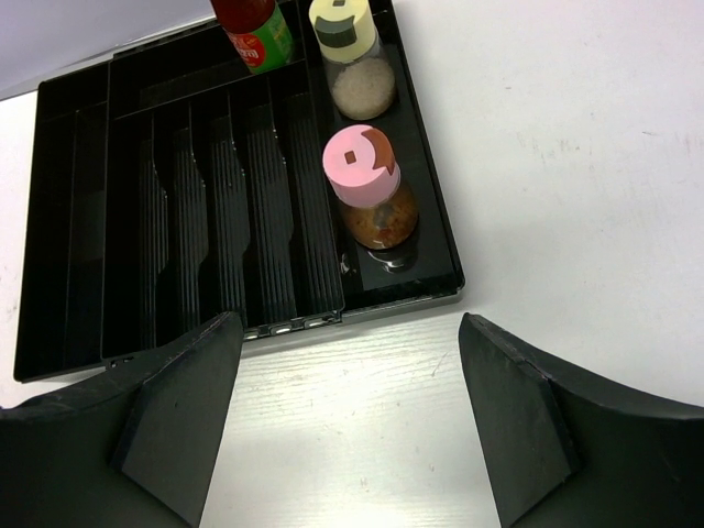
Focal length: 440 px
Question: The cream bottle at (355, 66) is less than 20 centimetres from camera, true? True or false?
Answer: false

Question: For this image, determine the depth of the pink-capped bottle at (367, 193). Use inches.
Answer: approx. 11.4 inches

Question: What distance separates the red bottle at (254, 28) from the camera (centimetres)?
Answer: approx. 37.1 centimetres

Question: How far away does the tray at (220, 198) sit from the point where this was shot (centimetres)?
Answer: approx. 42.2 centimetres

